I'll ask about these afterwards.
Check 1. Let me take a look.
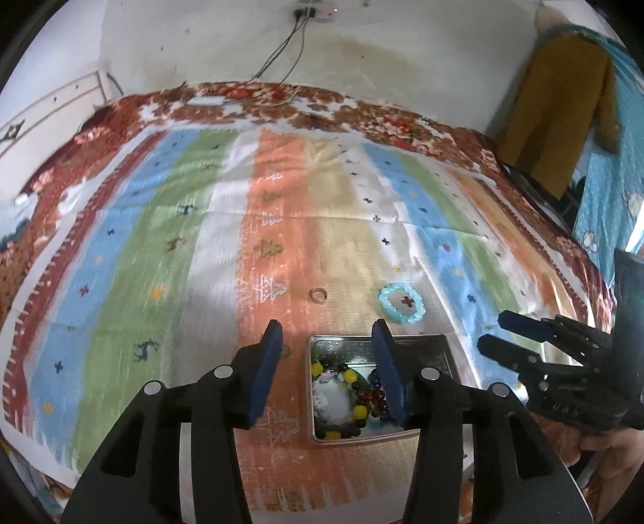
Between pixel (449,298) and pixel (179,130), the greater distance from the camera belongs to pixel (179,130).
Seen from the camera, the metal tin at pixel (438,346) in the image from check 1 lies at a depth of 23 cm.
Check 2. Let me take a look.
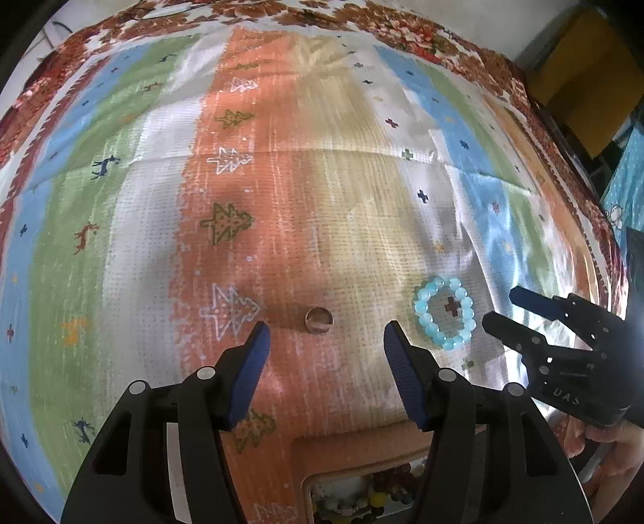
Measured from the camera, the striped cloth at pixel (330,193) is 21 cm away.
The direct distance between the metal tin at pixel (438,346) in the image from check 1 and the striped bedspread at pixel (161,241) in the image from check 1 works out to 38 cm.
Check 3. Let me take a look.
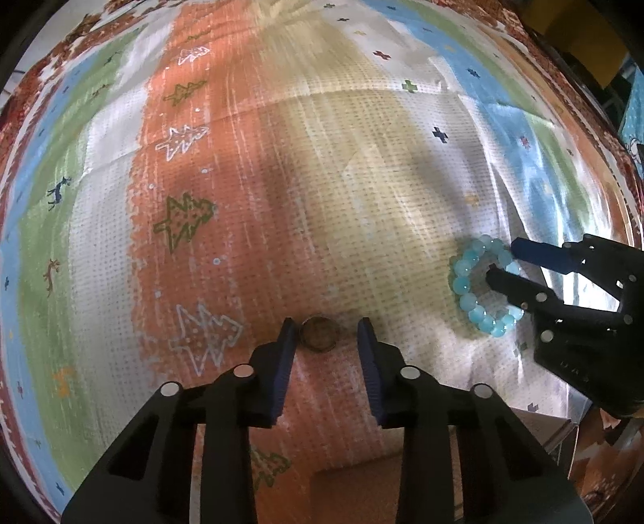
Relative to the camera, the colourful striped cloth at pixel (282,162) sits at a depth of 14 cm.
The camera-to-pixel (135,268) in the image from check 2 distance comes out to 15 cm.
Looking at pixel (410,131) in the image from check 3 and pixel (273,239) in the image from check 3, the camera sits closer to pixel (273,239) in the image from check 3.
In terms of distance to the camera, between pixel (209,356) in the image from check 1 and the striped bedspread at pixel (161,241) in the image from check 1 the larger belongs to the striped bedspread at pixel (161,241) in the image from check 1.
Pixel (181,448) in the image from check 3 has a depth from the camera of 5 cm.
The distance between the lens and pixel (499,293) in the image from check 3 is 14 cm.
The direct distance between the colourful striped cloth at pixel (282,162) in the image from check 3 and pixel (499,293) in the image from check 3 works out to 17 cm.
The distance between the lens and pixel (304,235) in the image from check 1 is 38 cm.
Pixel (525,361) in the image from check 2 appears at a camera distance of 11 cm.
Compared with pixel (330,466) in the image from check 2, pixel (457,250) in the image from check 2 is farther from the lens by 14 cm.
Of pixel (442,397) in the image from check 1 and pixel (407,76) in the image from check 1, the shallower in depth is pixel (442,397) in the image from check 1.
